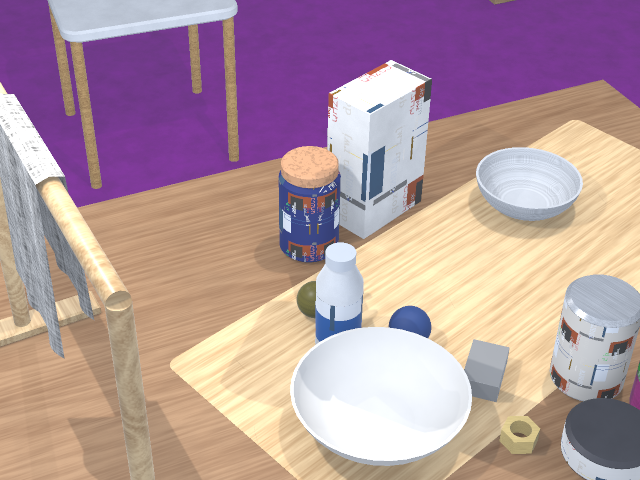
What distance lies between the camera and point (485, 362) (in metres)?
1.070

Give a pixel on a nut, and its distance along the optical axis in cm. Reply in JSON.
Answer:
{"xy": [516, 441], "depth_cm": 99.7}

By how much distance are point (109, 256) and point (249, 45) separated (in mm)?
2314

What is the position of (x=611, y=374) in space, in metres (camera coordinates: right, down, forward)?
(0.281, 0.130, 1.032)

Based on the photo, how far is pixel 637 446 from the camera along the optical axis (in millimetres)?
972

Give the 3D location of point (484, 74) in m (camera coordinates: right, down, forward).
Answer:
(0.510, -0.514, 3.325)

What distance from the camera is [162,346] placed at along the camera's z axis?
1113 mm

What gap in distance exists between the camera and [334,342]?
106.4 centimetres

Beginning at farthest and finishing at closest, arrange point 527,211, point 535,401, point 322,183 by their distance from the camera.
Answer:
point 527,211
point 322,183
point 535,401

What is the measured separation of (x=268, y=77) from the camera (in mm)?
3292

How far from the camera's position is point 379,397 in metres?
1.056

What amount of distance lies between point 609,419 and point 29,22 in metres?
2.969

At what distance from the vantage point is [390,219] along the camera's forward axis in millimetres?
1280

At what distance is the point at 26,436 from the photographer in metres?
1.016

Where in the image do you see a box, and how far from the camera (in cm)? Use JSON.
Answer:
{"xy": [379, 144], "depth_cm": 118.8}

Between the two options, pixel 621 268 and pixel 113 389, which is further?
pixel 621 268

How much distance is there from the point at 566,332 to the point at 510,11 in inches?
110.36

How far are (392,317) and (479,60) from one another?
2420 mm

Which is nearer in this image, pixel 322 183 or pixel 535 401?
pixel 535 401
